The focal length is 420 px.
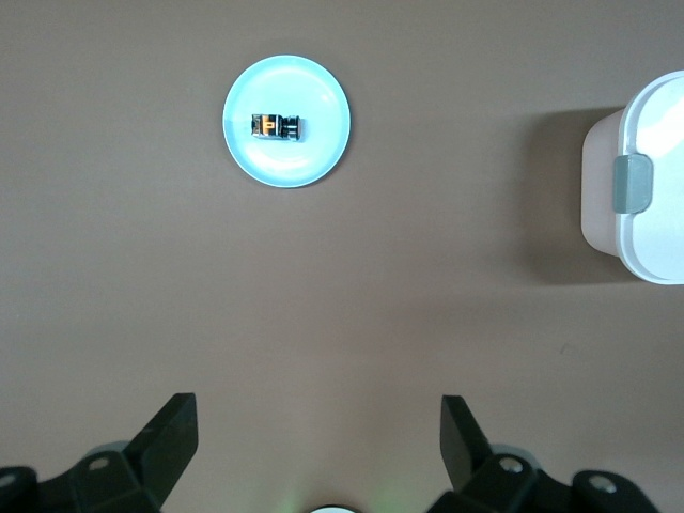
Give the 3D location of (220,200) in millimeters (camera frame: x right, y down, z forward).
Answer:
(-190, -93, 631)

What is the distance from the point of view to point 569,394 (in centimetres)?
65.8

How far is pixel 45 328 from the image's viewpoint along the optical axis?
67.0 cm

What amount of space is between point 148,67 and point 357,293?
45.8cm

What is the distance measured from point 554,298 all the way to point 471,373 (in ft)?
0.566

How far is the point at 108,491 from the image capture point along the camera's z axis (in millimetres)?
92

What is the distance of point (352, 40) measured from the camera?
59.1 centimetres

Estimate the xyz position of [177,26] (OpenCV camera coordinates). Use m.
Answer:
(-0.243, -0.341, 0.596)

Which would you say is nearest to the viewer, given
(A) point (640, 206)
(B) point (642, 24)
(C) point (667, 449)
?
(A) point (640, 206)

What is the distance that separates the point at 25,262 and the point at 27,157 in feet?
0.539

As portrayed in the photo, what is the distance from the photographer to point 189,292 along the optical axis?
653 mm

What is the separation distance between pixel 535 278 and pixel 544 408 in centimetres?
21.6

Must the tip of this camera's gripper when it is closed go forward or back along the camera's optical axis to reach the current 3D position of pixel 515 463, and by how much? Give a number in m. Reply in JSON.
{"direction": "back", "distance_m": 0.060}

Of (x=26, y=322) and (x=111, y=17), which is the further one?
(x=26, y=322)

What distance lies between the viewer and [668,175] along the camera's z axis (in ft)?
1.501

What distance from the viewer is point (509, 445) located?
674 millimetres

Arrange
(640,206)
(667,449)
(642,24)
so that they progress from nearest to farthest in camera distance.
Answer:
(640,206)
(642,24)
(667,449)

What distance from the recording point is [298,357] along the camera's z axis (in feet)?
2.176

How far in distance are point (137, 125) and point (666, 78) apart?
0.683 metres

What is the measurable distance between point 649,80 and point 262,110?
21.88 inches

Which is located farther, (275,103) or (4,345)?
(4,345)

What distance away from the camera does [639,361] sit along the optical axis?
646 mm

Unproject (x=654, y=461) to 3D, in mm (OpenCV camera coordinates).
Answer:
(503, 326, 670)

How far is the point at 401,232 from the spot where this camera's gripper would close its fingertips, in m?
0.486

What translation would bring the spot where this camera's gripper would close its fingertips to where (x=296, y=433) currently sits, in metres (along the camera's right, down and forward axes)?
(-0.070, 0.223, 0.519)

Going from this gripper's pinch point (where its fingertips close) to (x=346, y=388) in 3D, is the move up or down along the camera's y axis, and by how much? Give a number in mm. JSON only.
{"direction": "down", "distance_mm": 143}

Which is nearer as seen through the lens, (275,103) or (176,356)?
(275,103)
